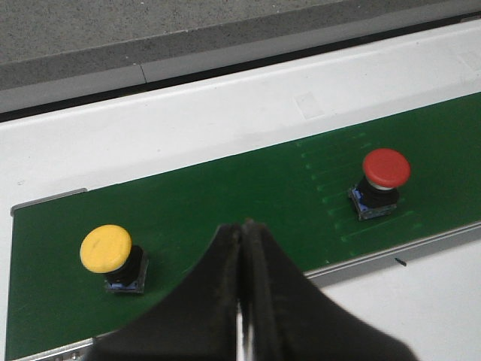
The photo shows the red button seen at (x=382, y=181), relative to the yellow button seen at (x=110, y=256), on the right.
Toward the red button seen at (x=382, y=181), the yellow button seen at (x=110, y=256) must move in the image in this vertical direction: up.
